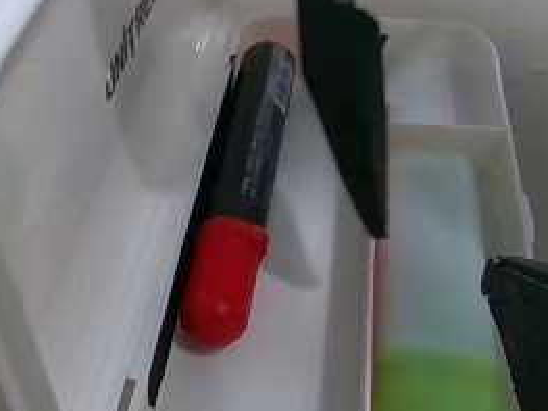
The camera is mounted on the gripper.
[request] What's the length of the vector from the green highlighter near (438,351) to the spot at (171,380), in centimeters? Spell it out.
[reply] Six centimetres
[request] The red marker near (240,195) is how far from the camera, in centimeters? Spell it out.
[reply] Twenty-one centimetres
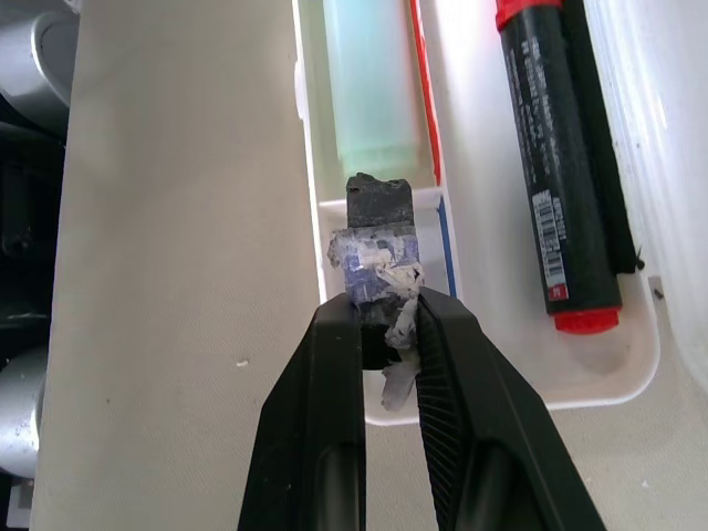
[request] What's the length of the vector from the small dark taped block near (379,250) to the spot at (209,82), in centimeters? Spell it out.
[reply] Eleven centimetres
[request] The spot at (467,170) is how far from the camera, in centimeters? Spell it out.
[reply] Thirteen centimetres
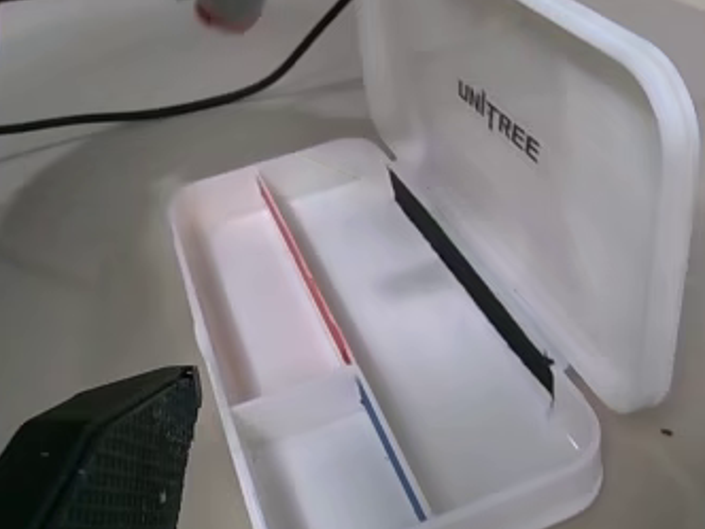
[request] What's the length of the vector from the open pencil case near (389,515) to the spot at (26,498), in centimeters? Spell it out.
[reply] Fifteen centimetres
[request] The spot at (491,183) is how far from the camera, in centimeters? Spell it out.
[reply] Twenty-four centimetres
